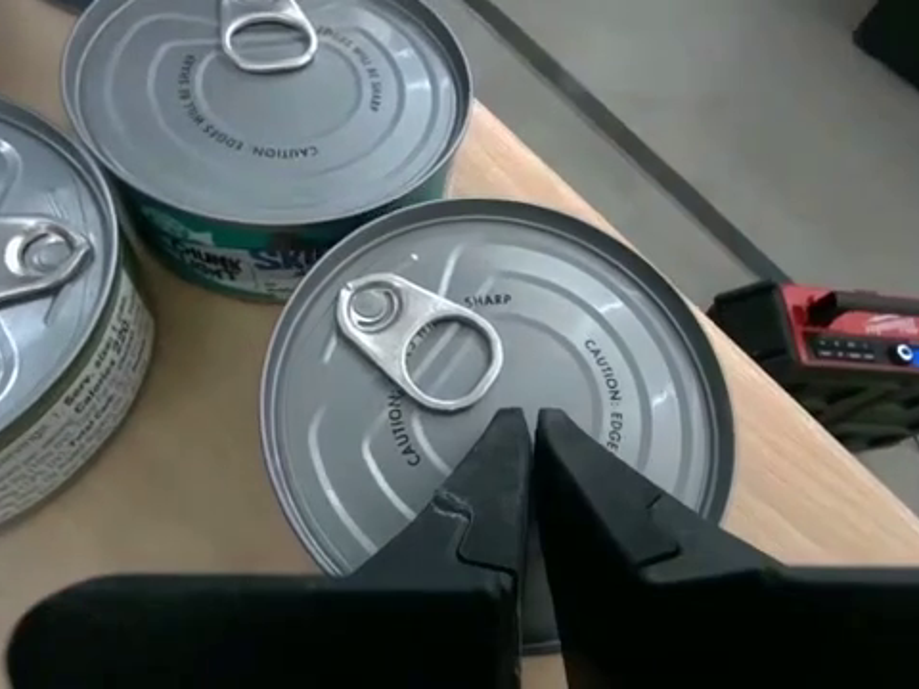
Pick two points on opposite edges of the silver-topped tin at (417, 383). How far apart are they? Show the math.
Actual size ≈ 8.6 cm
Endpoints: (261, 407), (706, 341)
Size in the image = √((706 − 261)² + (407 − 341)²) = 450 px
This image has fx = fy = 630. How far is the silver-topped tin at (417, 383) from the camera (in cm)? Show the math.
Distance from the camera = focal length × actual size ÷ size in the image = 630 × 8.6 ÷ 450 = 12.0 cm
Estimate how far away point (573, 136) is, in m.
1.557
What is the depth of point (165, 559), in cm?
11.7
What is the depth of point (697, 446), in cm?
11.8
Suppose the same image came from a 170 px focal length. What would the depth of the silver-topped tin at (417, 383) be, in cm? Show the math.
Distance from the camera = focal length × actual size ÷ size in the image = 170 × 8.6 ÷ 450 = 3.2 cm
